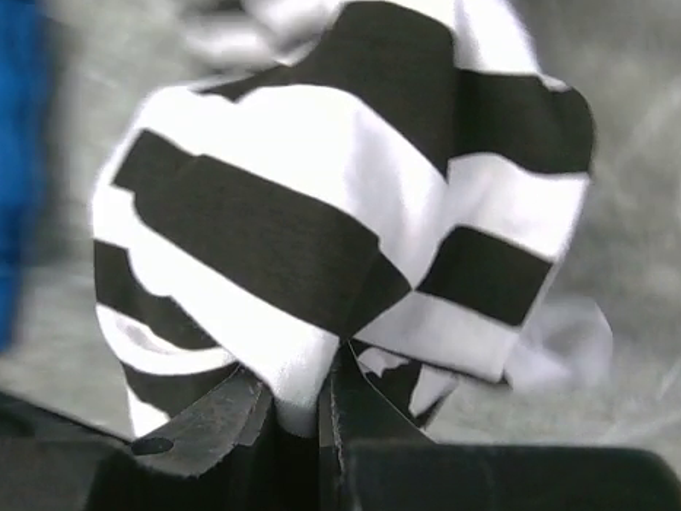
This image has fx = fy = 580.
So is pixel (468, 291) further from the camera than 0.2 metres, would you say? No.
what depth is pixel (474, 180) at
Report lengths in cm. 15.0 centimetres.
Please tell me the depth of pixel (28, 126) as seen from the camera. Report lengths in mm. 337 millimetres.
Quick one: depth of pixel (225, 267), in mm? 113 millimetres.
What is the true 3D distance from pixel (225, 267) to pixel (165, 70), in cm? 25.9 centimetres.
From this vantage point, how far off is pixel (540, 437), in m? 0.289 metres.
